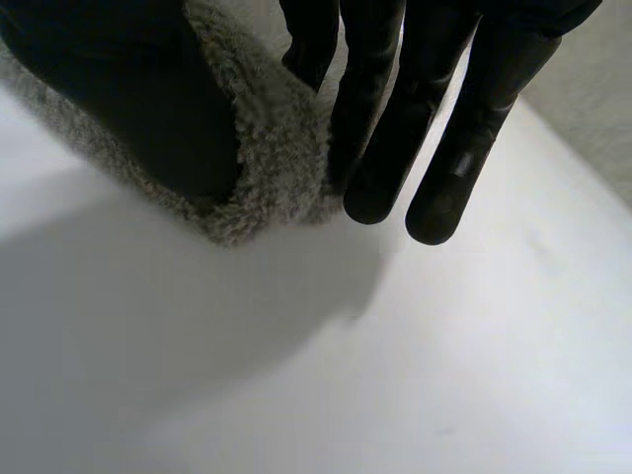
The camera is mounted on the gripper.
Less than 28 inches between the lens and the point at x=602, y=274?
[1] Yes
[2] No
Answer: 1
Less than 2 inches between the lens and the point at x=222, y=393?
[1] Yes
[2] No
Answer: 2
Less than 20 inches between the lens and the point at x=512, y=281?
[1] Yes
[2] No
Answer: 1
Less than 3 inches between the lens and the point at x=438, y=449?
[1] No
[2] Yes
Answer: 1
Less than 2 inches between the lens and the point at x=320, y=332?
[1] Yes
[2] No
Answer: 2
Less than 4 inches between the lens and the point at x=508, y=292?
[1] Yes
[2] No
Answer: 2
